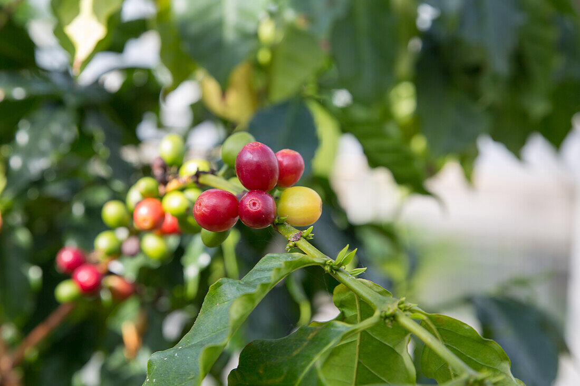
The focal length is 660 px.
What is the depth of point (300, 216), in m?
0.20
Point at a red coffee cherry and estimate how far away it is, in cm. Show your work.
Location: (257, 167)
Edges: (249, 143), (264, 190)
Span in pixels = sqrt((264 - 249)^2 + (190 - 143)^2) = 49 px
True span ≈ 1.5 cm
Distance from the camera = focal length * true span / span in pixels = 660 * 1.5 / 49 = 20.2 cm
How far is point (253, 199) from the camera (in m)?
0.20
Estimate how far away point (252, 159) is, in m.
0.20
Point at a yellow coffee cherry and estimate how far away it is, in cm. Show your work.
Location: (300, 206)
Edges: (278, 201), (322, 210)
Span in pixels = sqrt((322 - 278)^2 + (210 - 201)^2) = 45 px
True span ≈ 1.4 cm
Distance from the camera = focal length * true span / span in pixels = 660 * 1.4 / 45 = 20.5 cm
